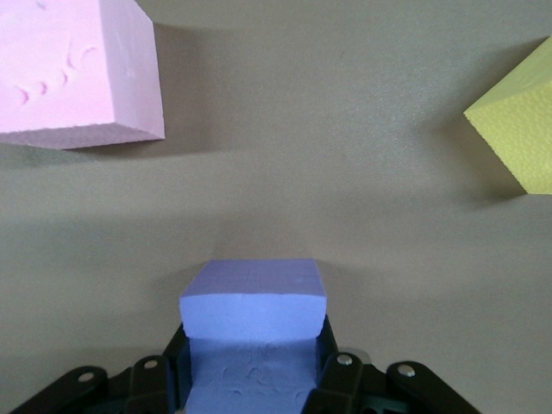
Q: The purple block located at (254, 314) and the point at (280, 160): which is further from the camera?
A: The point at (280, 160)
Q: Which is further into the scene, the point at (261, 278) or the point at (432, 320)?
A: The point at (432, 320)
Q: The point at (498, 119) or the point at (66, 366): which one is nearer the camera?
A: The point at (498, 119)
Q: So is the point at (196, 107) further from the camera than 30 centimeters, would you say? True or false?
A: False
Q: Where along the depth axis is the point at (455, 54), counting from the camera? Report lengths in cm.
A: Roughly 17.9 centimeters
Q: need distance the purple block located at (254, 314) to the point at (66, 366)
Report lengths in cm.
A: Roughly 14.3 centimeters
